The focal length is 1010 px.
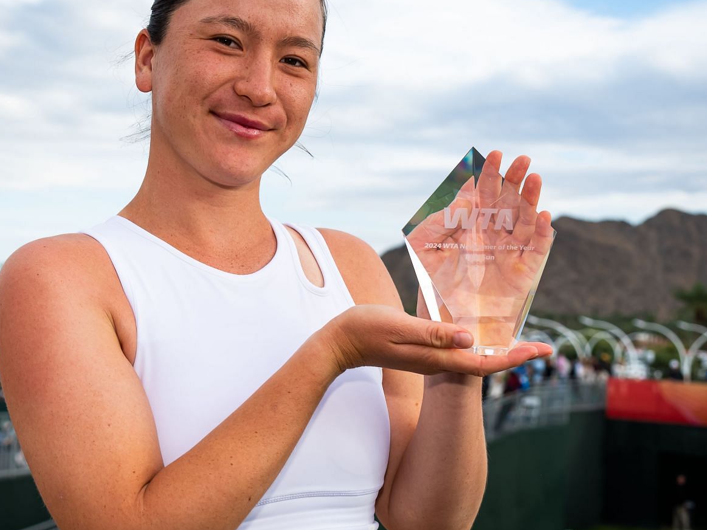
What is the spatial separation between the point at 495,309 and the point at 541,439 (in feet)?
79.7

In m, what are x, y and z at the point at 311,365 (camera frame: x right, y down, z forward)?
(-0.06, 0.14, 1.44)

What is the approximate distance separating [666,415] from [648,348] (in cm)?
4176

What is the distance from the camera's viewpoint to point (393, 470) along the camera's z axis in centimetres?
183

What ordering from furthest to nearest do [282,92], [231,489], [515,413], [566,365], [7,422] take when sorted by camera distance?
[566,365] → [515,413] → [7,422] → [282,92] → [231,489]

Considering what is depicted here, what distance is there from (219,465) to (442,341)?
355mm

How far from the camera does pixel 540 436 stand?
2494 centimetres

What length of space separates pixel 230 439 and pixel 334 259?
0.61m

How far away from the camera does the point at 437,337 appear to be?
141 centimetres

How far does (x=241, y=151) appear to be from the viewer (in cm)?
170

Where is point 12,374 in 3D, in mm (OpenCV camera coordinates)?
(-502, 161, 1464)

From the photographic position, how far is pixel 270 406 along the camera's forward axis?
1.43m

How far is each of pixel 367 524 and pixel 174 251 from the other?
566 mm

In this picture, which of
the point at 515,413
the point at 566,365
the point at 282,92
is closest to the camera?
the point at 282,92

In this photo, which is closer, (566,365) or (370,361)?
(370,361)

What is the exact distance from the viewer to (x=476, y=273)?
5.13ft

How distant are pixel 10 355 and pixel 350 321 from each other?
51 centimetres

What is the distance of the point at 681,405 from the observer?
30518 mm

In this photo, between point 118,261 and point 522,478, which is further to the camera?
point 522,478

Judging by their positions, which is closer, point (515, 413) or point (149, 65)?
point (149, 65)

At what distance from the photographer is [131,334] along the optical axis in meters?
1.55

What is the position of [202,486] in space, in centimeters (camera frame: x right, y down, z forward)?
(-21, 31, 138)

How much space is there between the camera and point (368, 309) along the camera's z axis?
1444 millimetres
